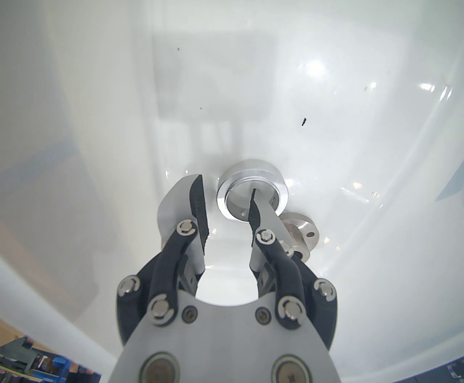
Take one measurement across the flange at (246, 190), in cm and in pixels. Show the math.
True span ≈ 4.8 cm
Edges: (216, 196), (284, 183)
Span in pixels = √((284 − 216)² + (196 − 183)²) = 69 px
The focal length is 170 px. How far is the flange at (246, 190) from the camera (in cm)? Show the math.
Depth = focal length × true span / span in pixels = 170 × 4.8 / 69 = 11.8 cm
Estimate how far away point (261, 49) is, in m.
0.085
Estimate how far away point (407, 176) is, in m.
0.122
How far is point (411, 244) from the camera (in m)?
0.168
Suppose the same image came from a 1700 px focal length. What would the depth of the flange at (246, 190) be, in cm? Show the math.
Depth = focal length × true span / span in pixels = 1700 × 4.8 / 69 = 118.3 cm
